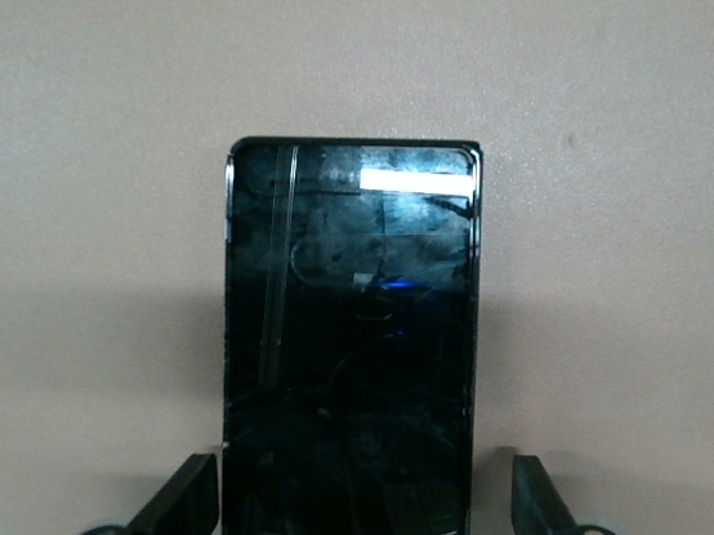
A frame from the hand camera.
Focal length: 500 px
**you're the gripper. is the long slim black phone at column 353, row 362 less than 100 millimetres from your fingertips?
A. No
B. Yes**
B. Yes

